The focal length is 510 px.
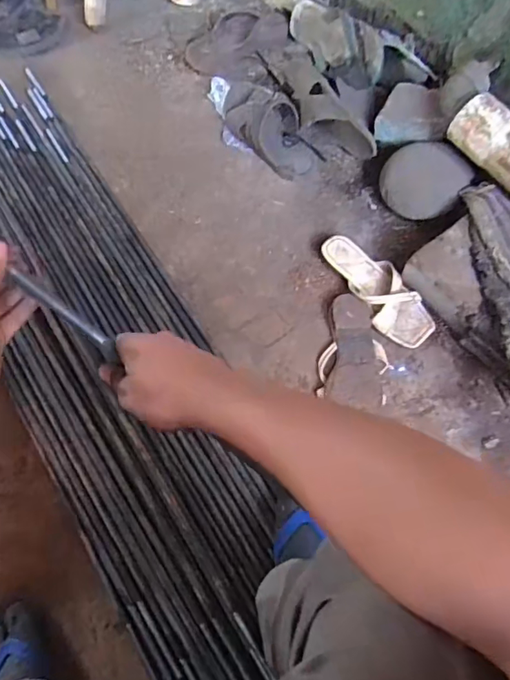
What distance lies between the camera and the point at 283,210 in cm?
98.0

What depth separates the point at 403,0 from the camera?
41.63 inches

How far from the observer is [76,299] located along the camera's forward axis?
862mm

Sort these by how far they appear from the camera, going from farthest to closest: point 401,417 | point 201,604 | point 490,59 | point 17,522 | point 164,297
point 490,59 > point 164,297 > point 401,417 > point 17,522 > point 201,604

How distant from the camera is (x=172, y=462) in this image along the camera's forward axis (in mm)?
745

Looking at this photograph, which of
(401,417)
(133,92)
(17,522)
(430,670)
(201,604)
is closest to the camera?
(430,670)

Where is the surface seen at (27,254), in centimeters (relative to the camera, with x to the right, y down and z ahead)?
(-39.5, -14.9, 88.0)

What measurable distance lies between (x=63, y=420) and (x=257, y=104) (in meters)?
0.724

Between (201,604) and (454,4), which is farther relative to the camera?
(454,4)

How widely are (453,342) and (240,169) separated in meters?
0.535

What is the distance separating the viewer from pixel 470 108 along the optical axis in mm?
887

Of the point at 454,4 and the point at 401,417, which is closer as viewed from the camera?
the point at 401,417

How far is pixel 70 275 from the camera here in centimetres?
88.1

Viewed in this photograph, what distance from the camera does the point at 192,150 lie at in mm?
1060

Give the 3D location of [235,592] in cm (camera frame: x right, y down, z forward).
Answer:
(-2.5, 33.1, 66.4)

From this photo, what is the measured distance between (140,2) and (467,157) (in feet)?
2.930

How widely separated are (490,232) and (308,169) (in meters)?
0.368

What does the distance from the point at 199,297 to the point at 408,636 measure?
0.702 metres

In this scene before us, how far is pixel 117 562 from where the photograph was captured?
68.1 centimetres

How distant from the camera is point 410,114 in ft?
3.258

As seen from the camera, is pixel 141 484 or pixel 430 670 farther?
pixel 141 484

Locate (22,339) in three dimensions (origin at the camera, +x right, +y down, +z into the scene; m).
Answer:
(-0.367, -0.002, 0.802)

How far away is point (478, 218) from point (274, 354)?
0.423 meters
